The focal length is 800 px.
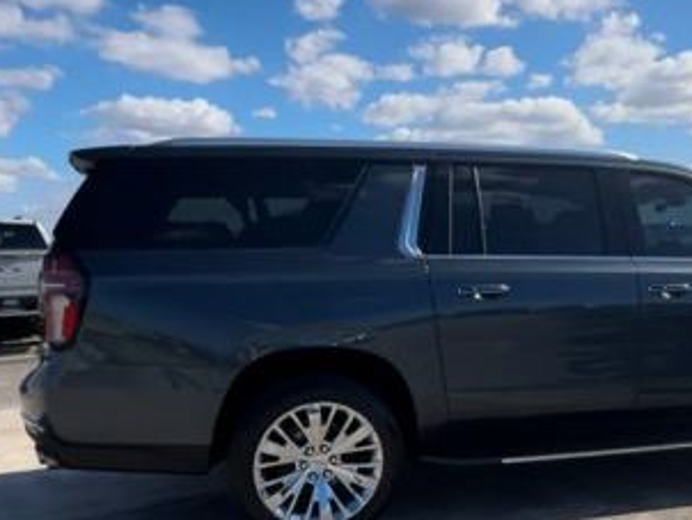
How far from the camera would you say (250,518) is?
12.6ft

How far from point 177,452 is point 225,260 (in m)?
0.92

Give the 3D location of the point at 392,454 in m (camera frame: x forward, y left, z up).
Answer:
(3.91, -0.23, -0.97)

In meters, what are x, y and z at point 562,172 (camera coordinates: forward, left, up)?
(4.33, -1.19, 0.48)

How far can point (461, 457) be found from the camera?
3.99 meters

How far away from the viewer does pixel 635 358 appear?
415 centimetres

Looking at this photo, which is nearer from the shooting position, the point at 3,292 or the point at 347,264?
the point at 347,264

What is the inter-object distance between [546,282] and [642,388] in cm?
83

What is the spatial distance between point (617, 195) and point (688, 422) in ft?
4.44

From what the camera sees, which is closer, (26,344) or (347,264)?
(347,264)

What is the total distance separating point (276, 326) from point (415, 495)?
4.75 ft

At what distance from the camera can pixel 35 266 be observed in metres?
11.3

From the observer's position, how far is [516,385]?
13.3 feet

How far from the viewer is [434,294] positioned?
398 centimetres

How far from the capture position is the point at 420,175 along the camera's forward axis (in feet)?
13.7

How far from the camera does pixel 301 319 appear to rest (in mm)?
3828

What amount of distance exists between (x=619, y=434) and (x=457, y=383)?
100cm

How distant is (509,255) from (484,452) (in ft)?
3.41

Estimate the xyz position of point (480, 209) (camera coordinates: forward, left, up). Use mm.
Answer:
(4190, -709, 266)

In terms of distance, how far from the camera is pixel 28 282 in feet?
37.0
